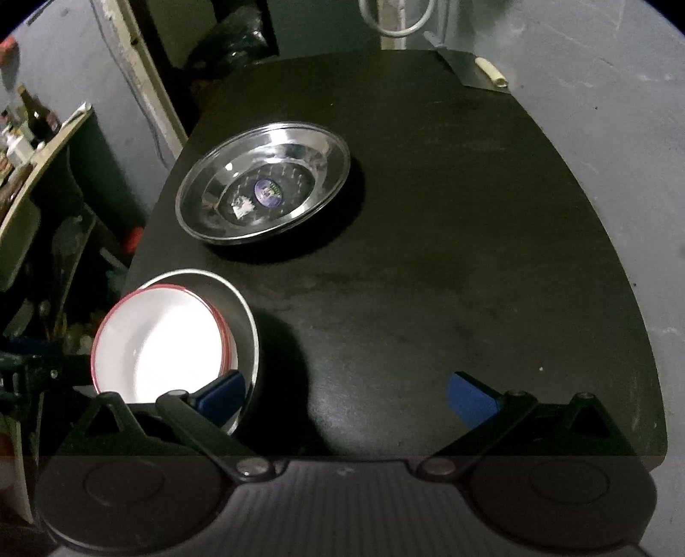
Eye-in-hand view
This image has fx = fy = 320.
How much distance separates the camera from pixel (590, 274) (millimeters)? A rough figure will do. Just the number.
Answer:
223
How far is pixel (520, 138) located from pixel (351, 270) (millimeters)? A rough figure will do. Just the number.
Answer:
286
How far from the camera would you say pixel (520, 138) is (millimeters)? A rough figure will do. Just the number.
Answer:
317
Work out how far pixel (379, 190) is from pixel (533, 205). [millimeters] A rough figure will do. Just the number.
Answer:
154
Depth check: is pixel (355, 85) in front of pixel (533, 205) from the camera's point of view? True or false?
Answer:
false
Depth to pixel (379, 190), please. [millimeters] A rough figure will do. Just the number.
Answer:
282
Depth to pixel (351, 270), please. [millimeters] A rough figure will do. Just the number.
Answer:
243
Depth estimate for pixel (336, 347), please. [millimeters] A rough figure will do. Just the number.
Answer:
216
